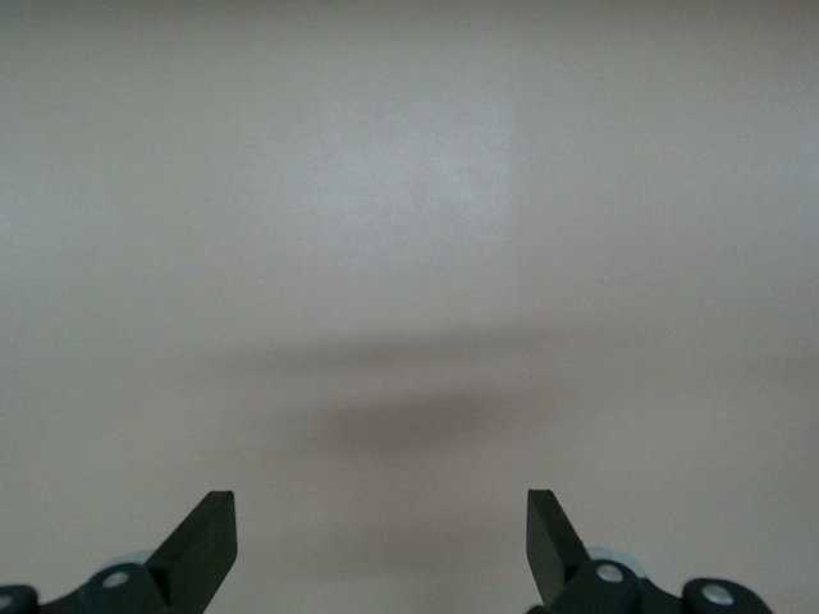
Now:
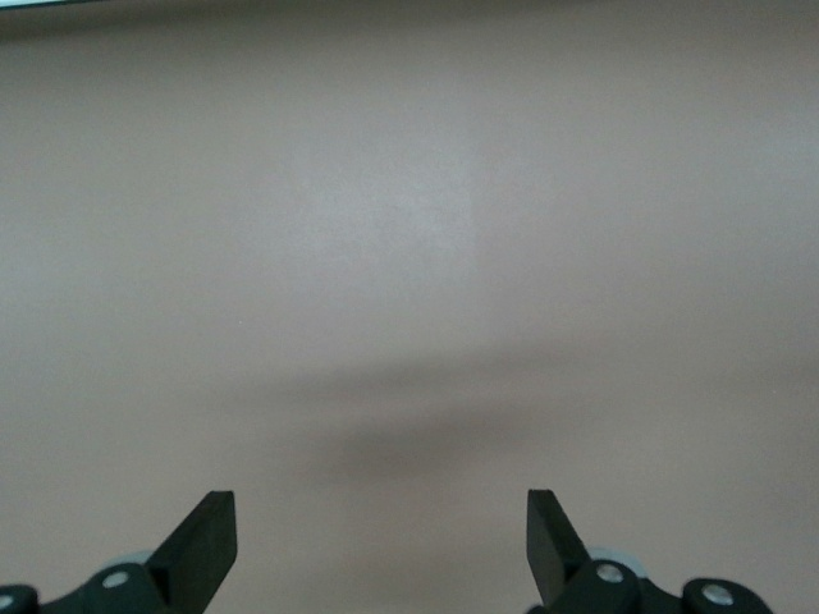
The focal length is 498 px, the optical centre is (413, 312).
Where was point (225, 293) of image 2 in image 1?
[247, 249]
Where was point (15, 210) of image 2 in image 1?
[29, 149]
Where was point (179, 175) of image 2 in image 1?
[203, 122]
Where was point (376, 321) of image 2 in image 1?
[402, 287]
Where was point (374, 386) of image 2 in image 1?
[396, 354]
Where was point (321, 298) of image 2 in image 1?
[347, 260]
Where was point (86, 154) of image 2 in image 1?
[105, 93]
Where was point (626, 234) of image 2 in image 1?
[667, 211]
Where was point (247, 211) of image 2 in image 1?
[273, 164]
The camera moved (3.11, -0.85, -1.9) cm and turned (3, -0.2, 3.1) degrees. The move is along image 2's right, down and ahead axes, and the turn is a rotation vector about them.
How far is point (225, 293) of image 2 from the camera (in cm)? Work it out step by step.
Same point in image 1: (247, 249)
Lens distortion: small
Corrected for the turn = (247, 249) rotated by (-3, 0.2, -3.1) degrees = (247, 284)
Shift in x = 247 − 225 = 22 px
Pixels from centre = 247 − 413 = -166 px
Depth = (focal length × move right − pixels from centre × move ahead) / shift = (498 × 3.11 − (-166) × (-1.9)) / 22 = (1548.78 − 315.4) / 22 = 1233.38 / 22 = 56.1 cm
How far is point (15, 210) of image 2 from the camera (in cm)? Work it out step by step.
Same point in image 1: (29, 149)
Lens distortion: small
Corrected for the turn = (29, 149) rotated by (-3, 0.2, -3.1) degrees = (30, 198)
Shift in x = 30 − 15 = 15 px
Pixels from centre = 30 − 413 = -383 px
Depth = (focal length × move right − pixels from centre × move ahead) / shift = (498 × 3.11 − (-383) × (-1.9)) / 15 = (1548.78 − 727.7) / 15 = 821.08 / 15 = 54.7 cm
